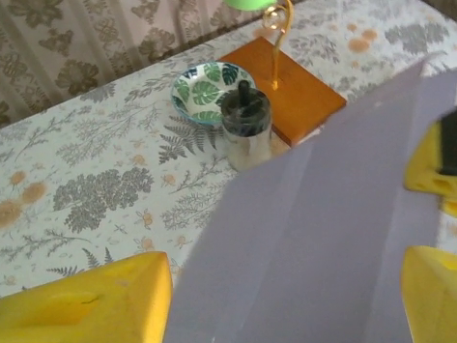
Query: Quick check: fingertips to the flat paper box at pixel x=324, y=216, along the approach axis, how far?
[a] 0.053 m
[b] 0.081 m
[c] 0.192 m
[d] 0.125 m
Result: d
Query: Where is the flat paper box at pixel x=324, y=216 left-right relative to the gripper fingers, and how far?
[a] 0.027 m right
[b] 0.027 m left
Result: a
